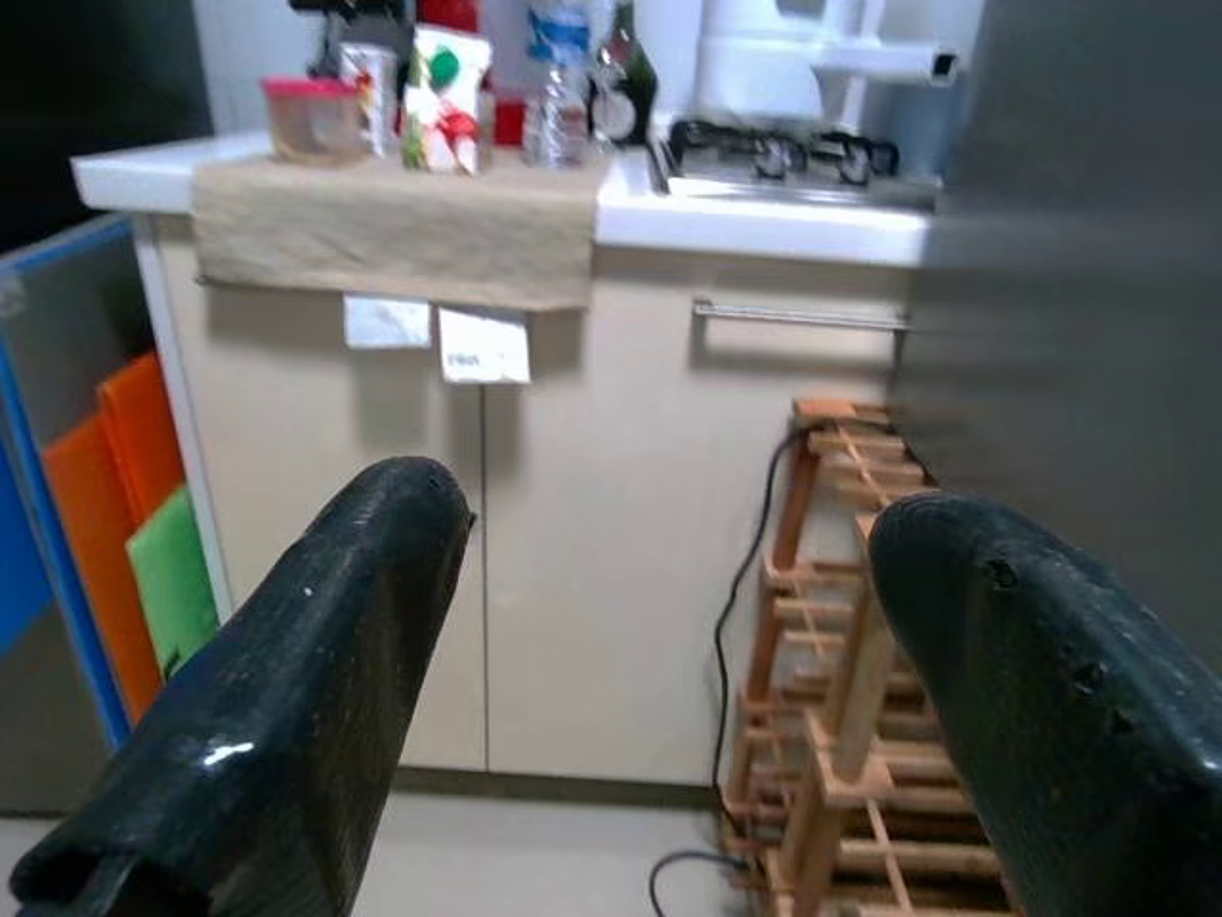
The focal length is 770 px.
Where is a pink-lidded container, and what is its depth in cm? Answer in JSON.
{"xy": [312, 113], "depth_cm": 63.7}
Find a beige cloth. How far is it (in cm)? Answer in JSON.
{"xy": [503, 237], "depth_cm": 60.9}
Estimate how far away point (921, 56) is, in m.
0.711
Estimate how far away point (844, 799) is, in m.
0.519
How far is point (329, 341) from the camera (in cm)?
67.8
